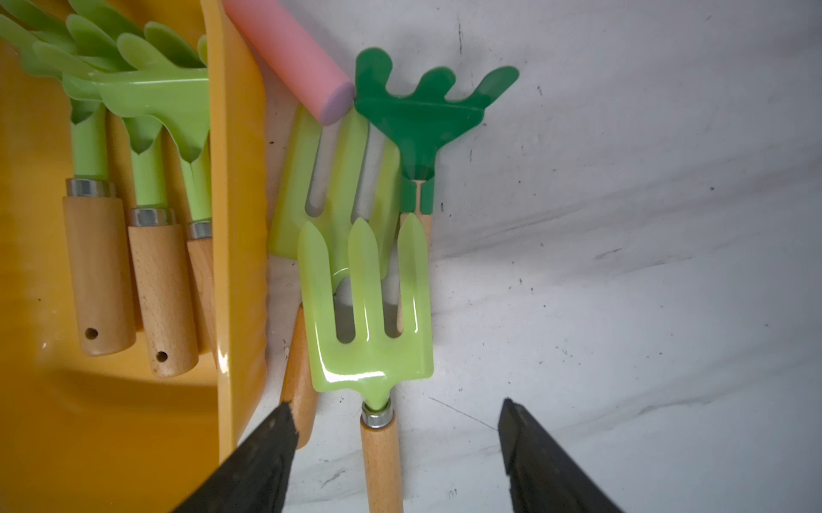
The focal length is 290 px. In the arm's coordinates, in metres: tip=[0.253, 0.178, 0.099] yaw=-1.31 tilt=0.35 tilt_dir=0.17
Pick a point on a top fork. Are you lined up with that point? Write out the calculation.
Top fork: pixel (369, 337)
Where the gripper would land: (398, 338)
Error right in the image ≈ -0.016 m
Error up in the image ≈ 0.000 m
Image right, in the arm's axes = (cos(yaw), sin(yaw)) = (cos(-1.31), sin(-1.31)) = (0.258, -0.966)
Image up, in the arm's axes = (-sin(yaw), cos(yaw)) = (0.966, 0.258)
Move = error right · image right + error up · image up = -0.016 · (0.258, -0.966) + 0.000 · (0.966, 0.258) = (-0.004, 0.015) m
Goal = tip + move = (0.253, 0.178) + (-0.004, 0.015) = (0.249, 0.193) m
Distance to move = √((-0.004)² + 0.015²) = 0.016 m
Lined up (within 0.02 m)? 0.016 < 0.02, so yes
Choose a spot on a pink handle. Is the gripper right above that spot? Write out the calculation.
Pink handle: pixel (289, 58)
Where the gripper would land: (398, 338)
Error right in the image ≈ -0.054 m
Error up in the image ≈ 0.132 m
Image right, in the arm's axes = (cos(yaw), sin(yaw)) = (cos(-1.31), sin(-1.31)) = (0.258, -0.966)
Image up, in the arm's axes = (-sin(yaw), cos(yaw)) = (0.966, 0.258)
Move = error right · image right + error up · image up = -0.054 · (0.258, -0.966) + 0.132 · (0.966, 0.258) = (0.114, 0.086) m
Goal = tip + move = (0.253, 0.178) + (0.114, 0.086) = (0.367, 0.264) m
Distance to move = √(0.114² + 0.086²) = 0.143 m
Lined up (within 0.02 m)? 0.143 ≥ 0.02, so no
